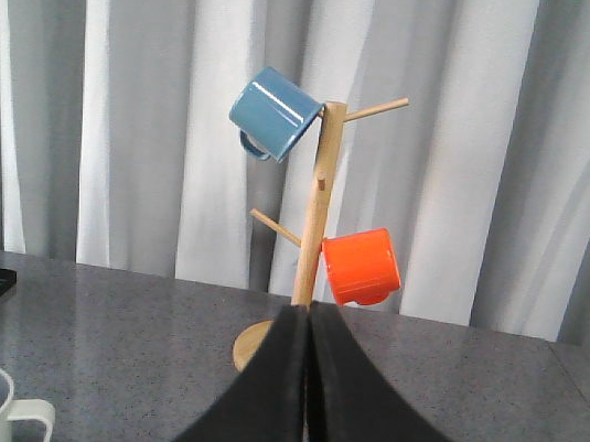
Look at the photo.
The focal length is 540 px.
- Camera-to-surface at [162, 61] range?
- around 0.688 m
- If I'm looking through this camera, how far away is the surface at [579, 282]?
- around 0.739 m
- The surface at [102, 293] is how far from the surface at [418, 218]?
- around 0.410 m
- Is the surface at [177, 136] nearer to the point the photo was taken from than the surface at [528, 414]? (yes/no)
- no
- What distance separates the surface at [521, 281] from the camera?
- around 0.711 m
